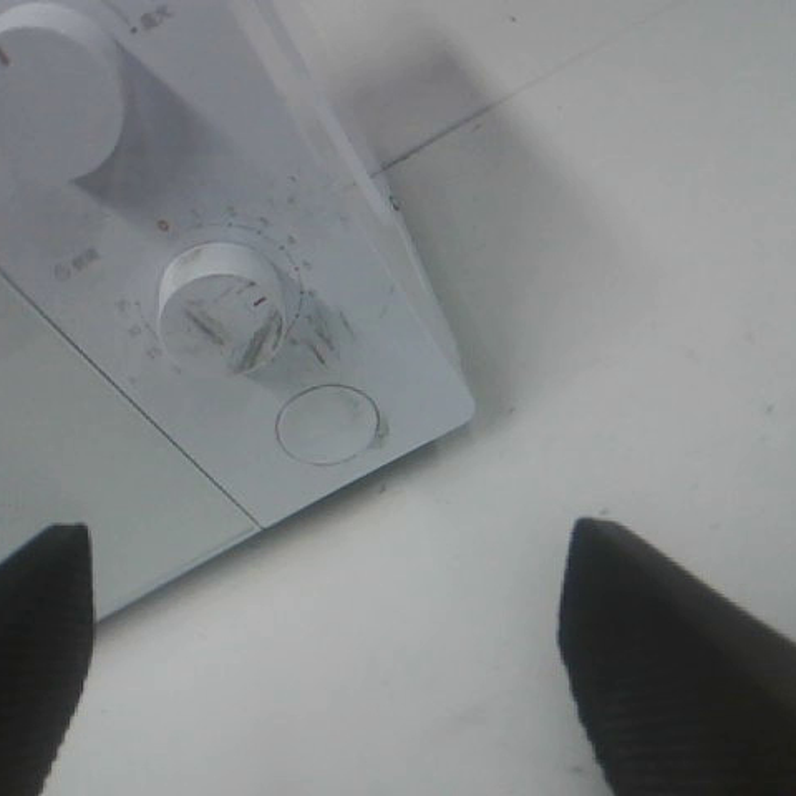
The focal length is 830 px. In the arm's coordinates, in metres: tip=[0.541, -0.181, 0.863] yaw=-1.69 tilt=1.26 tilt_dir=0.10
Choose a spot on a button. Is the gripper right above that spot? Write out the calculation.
Button: pixel (327, 423)
Spot straight below the gripper: below the image
Offset right in the image ≈ -0.053 m
Offset up in the image ≈ 0.126 m
Image right, in the arm's axes = (cos(yaw), sin(yaw)) = (cos(-1.69), sin(-1.69)) = (-0.119, -0.993)
Image up, in the arm's axes = (-sin(yaw), cos(yaw)) = (0.993, -0.119)
Move = offset right * image right + offset up * image up = -0.053 * (-0.119, -0.993) + 0.126 * (0.993, -0.119) = (0.131, 0.038) m
Goal = tip + move = (0.541, -0.181) + (0.131, 0.038) = (0.672, -0.143) m
Distance to move = sqrt(0.131^2 + 0.038^2) = 0.136 m
Lined up (within 0.02 m)? 0.136 >= 0.02, so no
